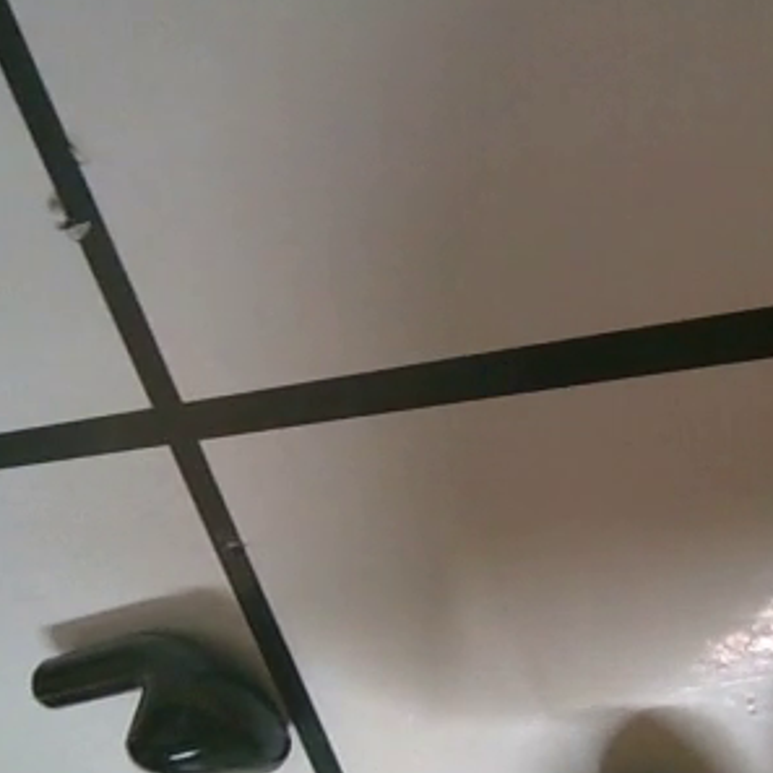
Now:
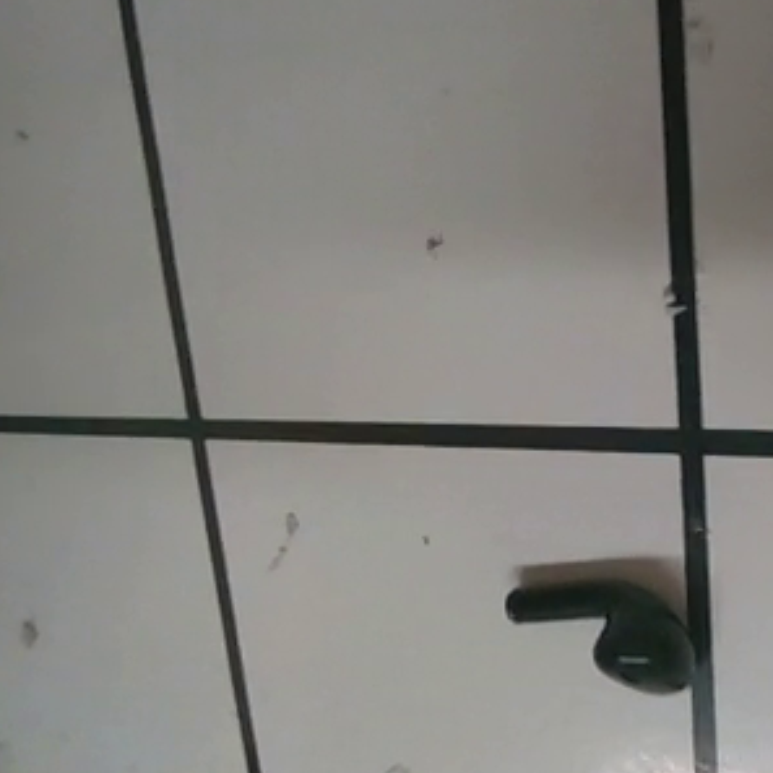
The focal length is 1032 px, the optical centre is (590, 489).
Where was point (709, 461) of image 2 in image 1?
[207, 448]
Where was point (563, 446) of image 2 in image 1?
[28, 459]
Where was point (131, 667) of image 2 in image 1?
out of view
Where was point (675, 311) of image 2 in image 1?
[76, 232]
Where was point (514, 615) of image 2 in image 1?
[45, 698]
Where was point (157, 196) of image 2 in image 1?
out of view
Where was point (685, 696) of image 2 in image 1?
[296, 763]
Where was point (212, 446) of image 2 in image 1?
out of view
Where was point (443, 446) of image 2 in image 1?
out of view
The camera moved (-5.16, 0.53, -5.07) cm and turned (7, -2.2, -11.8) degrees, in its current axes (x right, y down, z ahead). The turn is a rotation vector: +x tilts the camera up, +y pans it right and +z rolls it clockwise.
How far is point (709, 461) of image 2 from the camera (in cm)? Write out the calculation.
In image 1: (207, 448)
Lens distortion: small
Corrected for the turn = (207, 448) rotated by (-7, 2.2, 11.8) degrees = (255, 501)
Disparity in x = 255 - 709 = -454 px
Pixels from centre = 255 - 590 = -335 px
Depth = (focal length * move right - pixels from centre * move ahead) / disparity = (1032 * (-5.16) - (-335) * (-5.07)) / (-454) = (-5325.12 - 1698.45) / (-454) = -7023.57 / (-454) = 15.5 cm
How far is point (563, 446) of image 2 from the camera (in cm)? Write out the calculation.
In image 1: (28, 459)
Lens distortion: small
Corrected for the turn = (28, 459) rotated by (-7, 2.2, 11.8) degrees = (84, 476)
Disparity in x = 84 - 563 = -479 px
Pixels from centre = 84 - 590 = -506 px
Depth = (focal length * move right - pixels from centre * move ahead) / disparity = (1032 * (-5.16) - (-506) * (-5.07)) / (-479) = (-5325.12 - 2565.42) / (-479) = -7890.54 / (-479) = 16.5 cm
